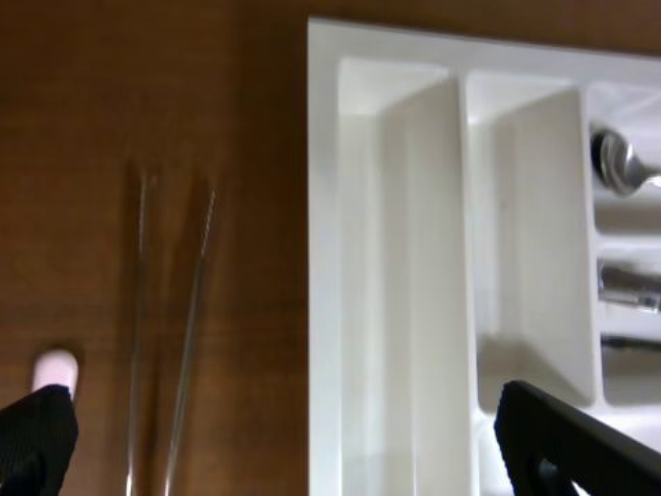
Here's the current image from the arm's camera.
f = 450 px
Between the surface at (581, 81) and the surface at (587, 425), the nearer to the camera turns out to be the surface at (587, 425).
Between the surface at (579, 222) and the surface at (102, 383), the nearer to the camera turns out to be the surface at (102, 383).
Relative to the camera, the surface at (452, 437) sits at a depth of 0.263 metres.
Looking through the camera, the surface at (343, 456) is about 0.277 metres away.
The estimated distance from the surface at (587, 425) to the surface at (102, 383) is 0.246 metres.
